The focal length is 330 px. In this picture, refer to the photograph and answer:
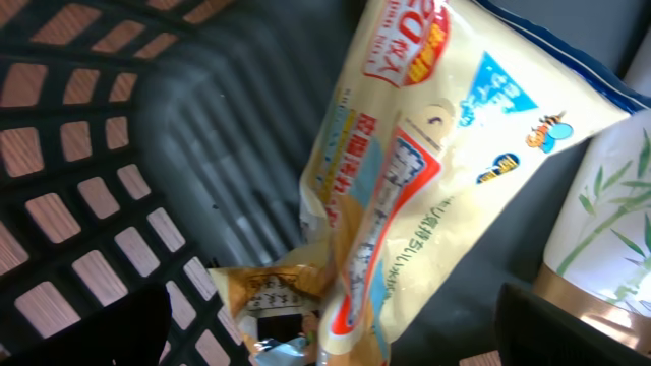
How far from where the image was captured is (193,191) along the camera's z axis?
20.5 centimetres

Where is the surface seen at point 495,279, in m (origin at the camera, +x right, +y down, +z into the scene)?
(0.101, 0.057, 0.197)

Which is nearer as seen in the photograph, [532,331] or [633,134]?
[532,331]

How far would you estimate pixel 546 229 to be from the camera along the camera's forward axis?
0.182 m

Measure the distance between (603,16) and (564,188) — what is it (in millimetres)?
83

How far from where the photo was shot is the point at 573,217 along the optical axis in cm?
15.6

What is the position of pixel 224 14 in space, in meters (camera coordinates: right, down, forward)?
(-0.050, -0.082, 0.159)

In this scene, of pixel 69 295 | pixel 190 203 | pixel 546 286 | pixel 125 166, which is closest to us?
pixel 69 295

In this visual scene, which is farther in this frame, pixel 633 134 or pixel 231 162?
pixel 231 162

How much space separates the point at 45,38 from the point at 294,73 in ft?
0.338

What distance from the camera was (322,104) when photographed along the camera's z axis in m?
0.181

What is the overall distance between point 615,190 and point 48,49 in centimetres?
23.6

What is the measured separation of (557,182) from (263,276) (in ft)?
0.520

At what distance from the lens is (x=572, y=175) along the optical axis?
0.561ft

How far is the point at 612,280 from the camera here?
13.8 cm

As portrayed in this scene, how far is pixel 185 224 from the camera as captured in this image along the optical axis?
0.202 metres

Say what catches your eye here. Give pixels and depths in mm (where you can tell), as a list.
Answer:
- cream snack bag [427,153]
- small brown packet [271,295]: 139 mm
- bamboo-print cup [610,224]: 141 mm

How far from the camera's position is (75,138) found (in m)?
0.152
